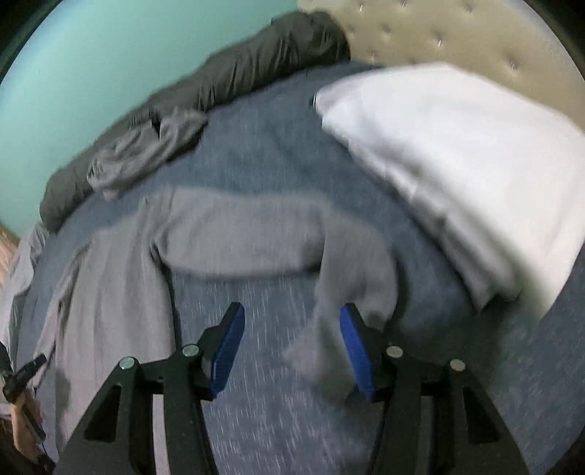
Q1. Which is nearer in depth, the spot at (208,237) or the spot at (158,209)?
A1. The spot at (208,237)

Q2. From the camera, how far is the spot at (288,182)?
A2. Approximately 31.4 centimetres

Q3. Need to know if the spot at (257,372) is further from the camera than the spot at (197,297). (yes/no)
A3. No

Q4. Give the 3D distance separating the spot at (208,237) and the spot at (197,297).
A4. Approximately 7.6 centimetres

